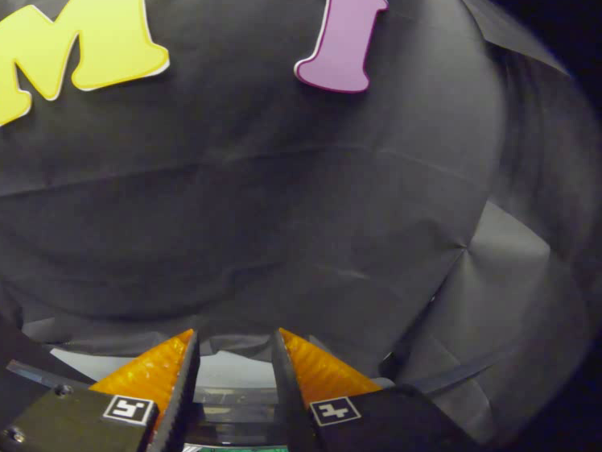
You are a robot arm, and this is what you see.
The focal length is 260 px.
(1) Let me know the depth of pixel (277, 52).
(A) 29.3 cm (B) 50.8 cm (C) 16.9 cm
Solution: A
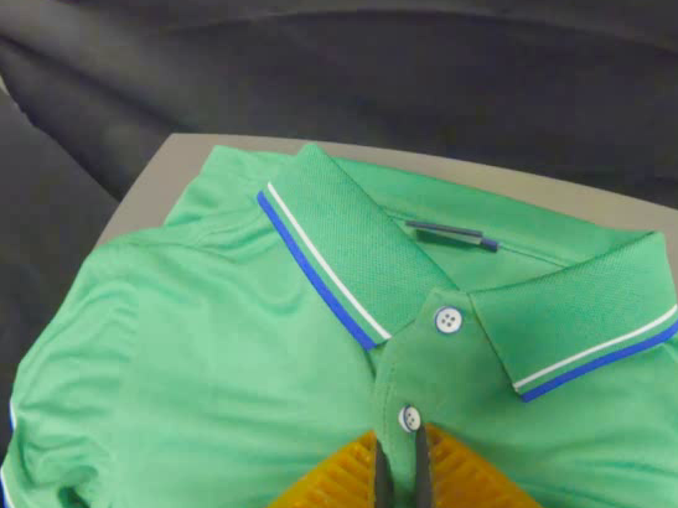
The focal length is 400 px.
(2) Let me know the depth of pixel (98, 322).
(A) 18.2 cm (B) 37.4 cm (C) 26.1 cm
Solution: A
